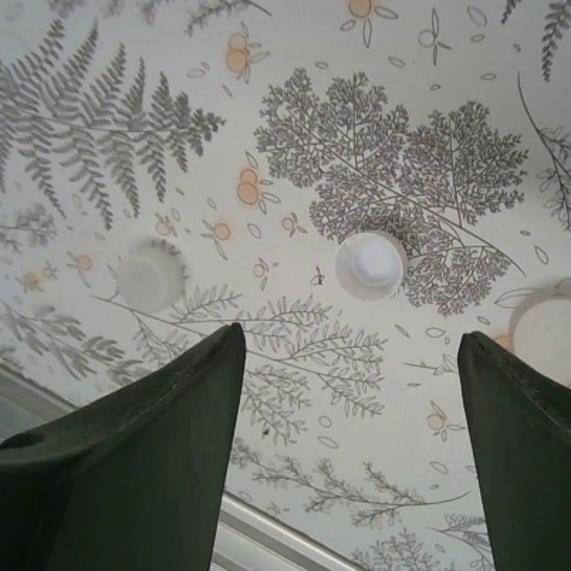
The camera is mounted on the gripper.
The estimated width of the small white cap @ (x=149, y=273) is 34 mm.
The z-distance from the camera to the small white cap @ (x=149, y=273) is 274 mm.
